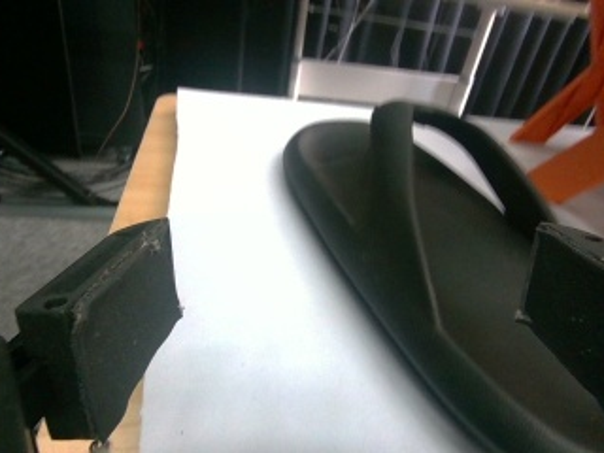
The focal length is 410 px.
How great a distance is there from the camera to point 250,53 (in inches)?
66.36

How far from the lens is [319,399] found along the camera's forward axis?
14.3 centimetres

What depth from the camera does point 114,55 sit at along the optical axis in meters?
1.332

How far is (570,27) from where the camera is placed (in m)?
2.174

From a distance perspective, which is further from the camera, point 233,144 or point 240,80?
point 240,80

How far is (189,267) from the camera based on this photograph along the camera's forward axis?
7.56 inches

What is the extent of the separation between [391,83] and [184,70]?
88.3 cm

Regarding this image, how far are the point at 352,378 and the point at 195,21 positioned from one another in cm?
173.1

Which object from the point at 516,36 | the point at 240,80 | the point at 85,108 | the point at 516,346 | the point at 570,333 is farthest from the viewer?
the point at 516,36

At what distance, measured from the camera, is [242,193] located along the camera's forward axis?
0.254m

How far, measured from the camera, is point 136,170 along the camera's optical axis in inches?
11.93

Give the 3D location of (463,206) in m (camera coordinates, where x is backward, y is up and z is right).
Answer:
(-0.238, 0.012, 0.095)

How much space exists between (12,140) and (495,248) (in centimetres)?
136.4

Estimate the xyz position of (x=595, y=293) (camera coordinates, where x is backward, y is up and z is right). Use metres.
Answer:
(-0.075, -0.013, 0.055)

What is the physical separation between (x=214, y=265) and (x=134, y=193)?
115 millimetres

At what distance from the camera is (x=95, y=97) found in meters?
1.392

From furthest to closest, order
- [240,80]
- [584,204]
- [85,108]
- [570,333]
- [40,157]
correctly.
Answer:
[240,80] > [85,108] > [40,157] > [584,204] > [570,333]

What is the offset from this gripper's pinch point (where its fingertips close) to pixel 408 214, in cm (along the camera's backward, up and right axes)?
(-5.8, 1.3, 3.2)

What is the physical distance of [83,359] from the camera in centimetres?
6.4

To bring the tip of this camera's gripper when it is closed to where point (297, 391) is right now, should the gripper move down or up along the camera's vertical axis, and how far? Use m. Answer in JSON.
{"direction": "down", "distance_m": 0.051}

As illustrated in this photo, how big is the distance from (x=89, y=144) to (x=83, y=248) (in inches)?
19.49

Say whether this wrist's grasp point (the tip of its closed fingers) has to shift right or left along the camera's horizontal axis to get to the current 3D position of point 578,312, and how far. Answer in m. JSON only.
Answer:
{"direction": "right", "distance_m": 0.042}

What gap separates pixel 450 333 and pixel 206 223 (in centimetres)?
13.5

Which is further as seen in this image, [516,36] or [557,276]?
[516,36]

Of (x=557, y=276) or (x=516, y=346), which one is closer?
(x=557, y=276)

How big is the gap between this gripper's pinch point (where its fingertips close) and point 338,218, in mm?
88

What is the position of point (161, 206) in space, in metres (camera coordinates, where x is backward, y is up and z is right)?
(-0.266, 0.013, -0.091)
